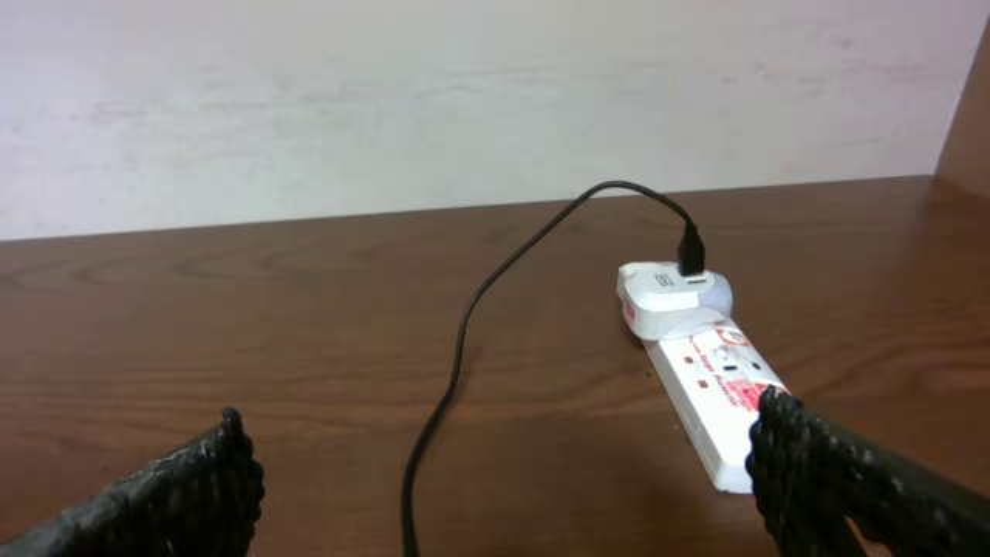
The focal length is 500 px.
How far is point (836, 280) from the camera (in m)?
0.432
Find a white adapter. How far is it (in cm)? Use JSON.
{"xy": [713, 370], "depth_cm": 30.4}
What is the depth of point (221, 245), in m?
0.573
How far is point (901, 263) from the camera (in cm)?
44.7
